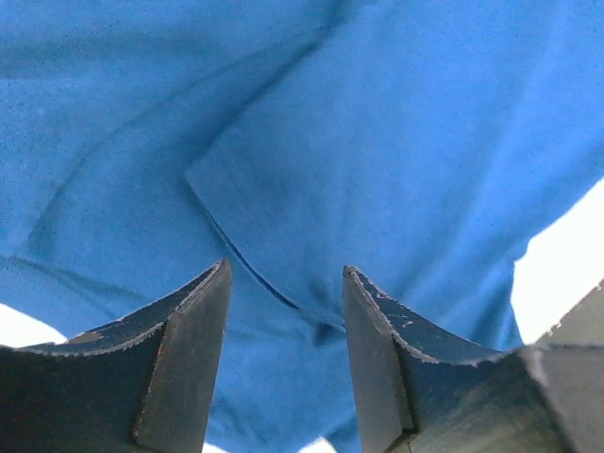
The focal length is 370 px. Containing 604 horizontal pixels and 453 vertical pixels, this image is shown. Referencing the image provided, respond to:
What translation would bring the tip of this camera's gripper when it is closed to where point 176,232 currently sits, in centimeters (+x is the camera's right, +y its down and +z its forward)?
(-5.9, -1.6, 4.3)

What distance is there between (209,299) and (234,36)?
0.419 ft

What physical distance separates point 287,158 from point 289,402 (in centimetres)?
16.6

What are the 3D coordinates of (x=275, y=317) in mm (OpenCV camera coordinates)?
(-16, 55, 230)

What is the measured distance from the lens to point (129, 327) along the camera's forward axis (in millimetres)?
81

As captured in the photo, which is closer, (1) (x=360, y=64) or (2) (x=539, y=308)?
(1) (x=360, y=64)

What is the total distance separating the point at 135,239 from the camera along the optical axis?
18.6 centimetres

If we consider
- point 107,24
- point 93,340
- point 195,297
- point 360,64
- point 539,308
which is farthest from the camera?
point 539,308

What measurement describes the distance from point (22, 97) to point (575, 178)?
36.0 centimetres

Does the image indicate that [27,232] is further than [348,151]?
No

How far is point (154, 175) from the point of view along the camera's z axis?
180 millimetres

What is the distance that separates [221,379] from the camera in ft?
0.76

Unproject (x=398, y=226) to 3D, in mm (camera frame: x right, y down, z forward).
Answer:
(65, -1, 244)

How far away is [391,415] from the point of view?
7.0cm

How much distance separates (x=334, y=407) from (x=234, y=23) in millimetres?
252

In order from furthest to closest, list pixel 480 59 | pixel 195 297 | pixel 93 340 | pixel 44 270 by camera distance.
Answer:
pixel 480 59 → pixel 44 270 → pixel 195 297 → pixel 93 340

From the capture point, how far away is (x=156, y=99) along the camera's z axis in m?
0.17

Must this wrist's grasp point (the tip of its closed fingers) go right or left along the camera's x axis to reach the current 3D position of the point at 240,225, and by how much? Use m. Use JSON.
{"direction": "left", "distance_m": 0.027}

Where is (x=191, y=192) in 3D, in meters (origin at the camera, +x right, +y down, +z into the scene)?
(-0.056, -0.019, 0.188)

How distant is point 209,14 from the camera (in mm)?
168

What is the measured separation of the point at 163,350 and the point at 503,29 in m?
0.26

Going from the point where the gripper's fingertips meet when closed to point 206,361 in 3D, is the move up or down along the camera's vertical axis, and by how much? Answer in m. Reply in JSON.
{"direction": "down", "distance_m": 0.023}

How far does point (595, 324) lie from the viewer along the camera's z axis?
0.36 metres

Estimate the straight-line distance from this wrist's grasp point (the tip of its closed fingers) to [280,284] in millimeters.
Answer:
76

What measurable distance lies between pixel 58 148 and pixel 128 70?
47 mm

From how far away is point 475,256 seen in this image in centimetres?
27.4

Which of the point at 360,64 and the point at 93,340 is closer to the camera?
the point at 93,340
